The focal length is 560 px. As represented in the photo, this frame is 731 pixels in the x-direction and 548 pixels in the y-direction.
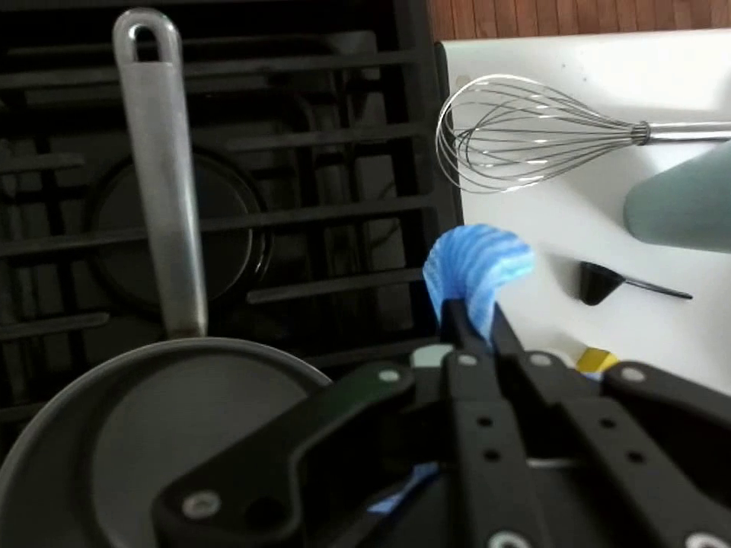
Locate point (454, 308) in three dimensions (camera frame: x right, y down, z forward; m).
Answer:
(0.026, 0.010, 0.160)

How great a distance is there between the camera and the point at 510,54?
44.0 centimetres

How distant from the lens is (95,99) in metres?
0.390

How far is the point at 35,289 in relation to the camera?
37.9 cm

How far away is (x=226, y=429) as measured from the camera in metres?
0.365

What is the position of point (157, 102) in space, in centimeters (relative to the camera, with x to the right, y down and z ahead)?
(-9.5, -7.9, 25.8)

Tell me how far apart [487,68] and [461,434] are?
1.306ft

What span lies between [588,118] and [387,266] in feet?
0.676

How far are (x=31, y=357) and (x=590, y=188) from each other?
0.429 m

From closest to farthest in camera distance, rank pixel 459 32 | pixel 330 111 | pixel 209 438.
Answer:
pixel 209 438, pixel 330 111, pixel 459 32

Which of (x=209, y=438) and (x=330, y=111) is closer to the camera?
(x=209, y=438)

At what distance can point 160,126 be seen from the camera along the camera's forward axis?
0.854 ft

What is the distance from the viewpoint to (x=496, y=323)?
0.154m

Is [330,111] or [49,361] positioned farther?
[330,111]

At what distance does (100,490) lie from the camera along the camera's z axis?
1.138 feet

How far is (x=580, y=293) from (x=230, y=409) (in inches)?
11.27

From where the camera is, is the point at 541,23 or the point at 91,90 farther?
the point at 541,23

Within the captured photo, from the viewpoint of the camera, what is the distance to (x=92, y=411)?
32.8 cm

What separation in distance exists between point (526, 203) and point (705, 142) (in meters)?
0.162

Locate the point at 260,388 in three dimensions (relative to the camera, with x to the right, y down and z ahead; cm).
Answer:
(-6.9, 7.6, 36.8)

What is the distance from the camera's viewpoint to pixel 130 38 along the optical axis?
257 millimetres

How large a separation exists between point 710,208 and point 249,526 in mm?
372

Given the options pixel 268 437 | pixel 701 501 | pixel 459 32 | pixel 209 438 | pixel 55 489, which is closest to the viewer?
pixel 701 501
